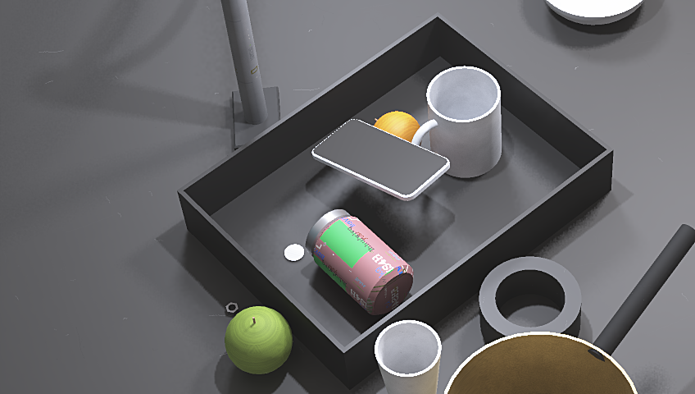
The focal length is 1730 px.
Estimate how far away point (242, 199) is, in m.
2.060
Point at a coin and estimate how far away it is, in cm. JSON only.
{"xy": [294, 253], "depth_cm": 200.3}
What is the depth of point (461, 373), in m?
1.767
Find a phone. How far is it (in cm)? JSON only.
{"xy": [381, 159], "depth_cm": 198.1}
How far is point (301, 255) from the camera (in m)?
2.000
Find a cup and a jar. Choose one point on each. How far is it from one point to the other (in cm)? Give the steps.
Cup: pixel (409, 357), depth ≈ 185.6 cm
Jar: pixel (359, 262), depth ≈ 190.8 cm
Gap in the image plane ≈ 11.3 cm
Depth gap = 190.8 - 185.6 = 5.2 cm
Straight-line distance = sqrt(gap in the image plane^2 + depth gap^2) = sqrt(11.3^2 + 5.2^2) = 12.4 cm
